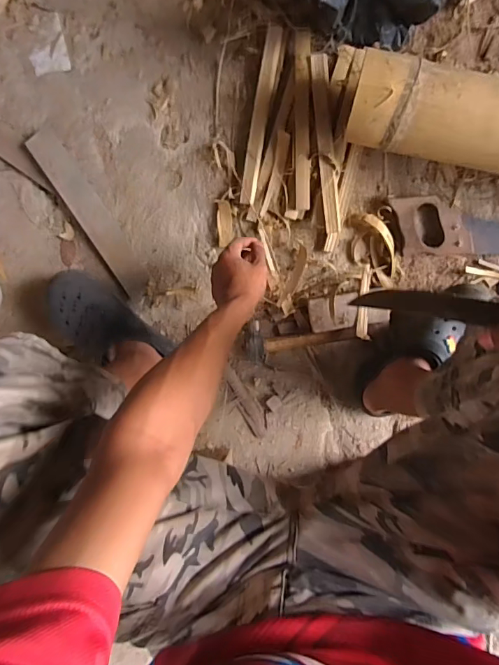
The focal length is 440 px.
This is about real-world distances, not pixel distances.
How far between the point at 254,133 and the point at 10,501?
0.619m

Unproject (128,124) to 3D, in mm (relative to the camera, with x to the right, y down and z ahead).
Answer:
(-212, -363, 761)

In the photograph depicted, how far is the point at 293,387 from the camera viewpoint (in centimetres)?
80.2

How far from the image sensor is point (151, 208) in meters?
0.768

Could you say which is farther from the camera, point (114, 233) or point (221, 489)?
point (114, 233)

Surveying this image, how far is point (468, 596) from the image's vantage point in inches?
15.47

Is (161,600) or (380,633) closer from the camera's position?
(380,633)

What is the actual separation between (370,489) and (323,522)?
6.0cm

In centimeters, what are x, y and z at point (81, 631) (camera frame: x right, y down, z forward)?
(-9.0, 16.0, 23.4)

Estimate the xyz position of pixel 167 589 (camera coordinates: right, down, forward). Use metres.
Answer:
(-0.080, 0.250, 0.423)

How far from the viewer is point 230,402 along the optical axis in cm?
81.7

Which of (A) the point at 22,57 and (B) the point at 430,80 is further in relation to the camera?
(A) the point at 22,57

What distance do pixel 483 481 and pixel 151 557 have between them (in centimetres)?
31.5

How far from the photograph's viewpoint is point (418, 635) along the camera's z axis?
0.345 m

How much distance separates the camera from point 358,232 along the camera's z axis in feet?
2.383

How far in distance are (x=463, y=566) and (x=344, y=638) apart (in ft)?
0.409

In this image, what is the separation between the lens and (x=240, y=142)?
734 millimetres

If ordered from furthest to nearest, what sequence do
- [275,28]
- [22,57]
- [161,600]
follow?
[22,57] > [275,28] > [161,600]

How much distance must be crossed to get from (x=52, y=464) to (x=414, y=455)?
1.151 ft

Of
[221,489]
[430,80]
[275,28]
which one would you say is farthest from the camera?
[275,28]

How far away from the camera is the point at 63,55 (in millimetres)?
762

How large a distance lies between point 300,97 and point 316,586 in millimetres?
676

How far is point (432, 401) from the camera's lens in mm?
573
